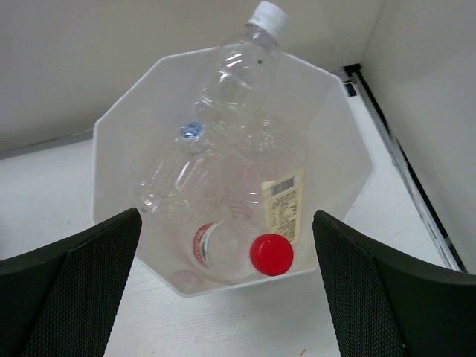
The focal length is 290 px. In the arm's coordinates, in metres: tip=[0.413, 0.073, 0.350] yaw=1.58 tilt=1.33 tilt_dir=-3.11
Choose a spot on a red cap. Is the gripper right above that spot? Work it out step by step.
Red cap: pixel (271, 254)
Where the gripper would land: (252, 284)
Offset right in the picture: about 0.024 m
Offset up in the picture: about -0.004 m
Picture right, in the arm's axes = (cos(yaw), sin(yaw)) = (cos(1.58), sin(1.58)) = (-0.009, 1.000)
Picture up, in the arm's axes = (-sin(yaw), cos(yaw)) = (-1.000, -0.009)
Move = offset right * picture right + offset up * picture up = 0.024 * (-0.009, 1.000) + (-0.004) * (-1.000, -0.009) = (0.004, 0.024) m
New position = tip + move = (0.413, 0.073) + (0.004, 0.024) = (0.417, 0.097) m
Length of the move = sqrt(0.004^2 + 0.024^2) = 0.024 m
Lined up (within 0.02 m)? 0.024 >= 0.02, so no
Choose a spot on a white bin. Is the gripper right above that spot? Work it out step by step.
White bin: pixel (309, 98)
Where the gripper would land: (252, 284)
Offset right in the picture: about 0.065 m
Offset up in the picture: about 0.141 m
Picture right, in the arm's axes = (cos(yaw), sin(yaw)) = (cos(1.58), sin(1.58)) = (-0.009, 1.000)
Picture up, in the arm's axes = (-sin(yaw), cos(yaw)) = (-1.000, -0.009)
Move = offset right * picture right + offset up * picture up = 0.065 * (-0.009, 1.000) + 0.141 * (-1.000, -0.009) = (-0.142, 0.064) m
New position = tip + move = (0.413, 0.073) + (-0.142, 0.064) = (0.271, 0.137) m
Length of the move = sqrt((-0.142)^2 + 0.064^2) = 0.156 m
Lined up (within 0.02 m)? 0.156 >= 0.02, so no
